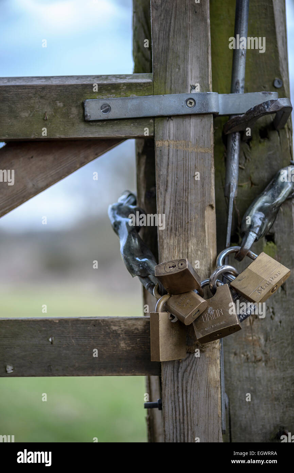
[request] Where along the depth axis is the brass padlock near column 258, row 276, counting from the camera, in centimeters?
[reply] 65.2
[request] Camera distance of the surface at column 175, row 183, in centimeters?
[reply] 69.6
[request] What's the 3D distance the padlock shackle near column 232, row 250 to the metal bracket near column 174, row 104, in centimeters?
[reply] 19.4
[request] distance camera the padlock shackle near column 232, row 250
Report lengths in centimeters.
[reply] 69.1
[request] Can you measure the surface at column 2, row 110 to the brass padlock near column 258, row 276, in centimeters?
[reply] 37.3
[request] Report the point-to-point distance between the surface at column 203, row 272 and the surface at column 175, row 183. Report lengths in centimeters.
[reply] 11.6
[request] Depth of the metal bracket from the viewer, in centimeters?
[reply] 68.9
